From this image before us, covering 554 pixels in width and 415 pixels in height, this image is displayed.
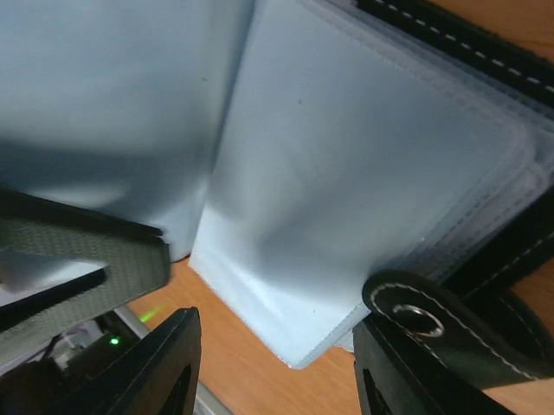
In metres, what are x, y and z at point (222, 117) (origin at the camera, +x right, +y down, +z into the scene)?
(-0.015, -0.026, 0.099)

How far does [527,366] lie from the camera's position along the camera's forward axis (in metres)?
0.066

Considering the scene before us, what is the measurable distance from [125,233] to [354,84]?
6.2cm

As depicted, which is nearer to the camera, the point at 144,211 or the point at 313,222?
the point at 313,222

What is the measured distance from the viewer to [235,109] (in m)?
0.094

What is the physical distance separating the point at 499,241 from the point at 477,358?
25 millimetres

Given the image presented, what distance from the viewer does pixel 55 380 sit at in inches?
13.97

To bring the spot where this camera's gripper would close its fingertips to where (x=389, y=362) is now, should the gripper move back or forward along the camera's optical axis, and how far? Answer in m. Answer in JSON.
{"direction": "back", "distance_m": 0.029}

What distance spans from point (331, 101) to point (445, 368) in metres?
0.057

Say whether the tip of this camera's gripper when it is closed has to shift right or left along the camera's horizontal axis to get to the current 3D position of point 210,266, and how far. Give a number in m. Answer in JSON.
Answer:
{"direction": "left", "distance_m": 0.025}

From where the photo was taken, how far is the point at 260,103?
87mm

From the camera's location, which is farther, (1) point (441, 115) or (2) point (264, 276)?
(2) point (264, 276)

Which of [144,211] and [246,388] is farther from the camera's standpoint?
[246,388]

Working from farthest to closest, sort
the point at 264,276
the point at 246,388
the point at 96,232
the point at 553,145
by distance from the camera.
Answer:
the point at 246,388, the point at 264,276, the point at 96,232, the point at 553,145

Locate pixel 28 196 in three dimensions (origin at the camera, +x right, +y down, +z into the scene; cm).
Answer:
(-5.5, -0.2, 7.5)

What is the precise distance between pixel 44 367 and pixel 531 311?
0.440m

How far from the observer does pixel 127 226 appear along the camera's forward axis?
83mm

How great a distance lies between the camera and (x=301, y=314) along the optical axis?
10.3 cm

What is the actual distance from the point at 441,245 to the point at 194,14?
0.247 feet

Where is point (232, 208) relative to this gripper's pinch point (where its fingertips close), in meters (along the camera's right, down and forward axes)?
(-0.014, -0.033, 0.012)

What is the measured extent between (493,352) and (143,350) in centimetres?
7.0

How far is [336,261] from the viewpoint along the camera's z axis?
0.286 ft

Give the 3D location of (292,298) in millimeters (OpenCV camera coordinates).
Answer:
(5, 28, 103)

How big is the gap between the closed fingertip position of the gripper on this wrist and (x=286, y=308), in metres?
0.012

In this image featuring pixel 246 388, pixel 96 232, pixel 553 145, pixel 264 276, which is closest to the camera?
pixel 553 145

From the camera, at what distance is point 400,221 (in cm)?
7.4

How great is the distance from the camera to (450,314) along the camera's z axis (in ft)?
0.224
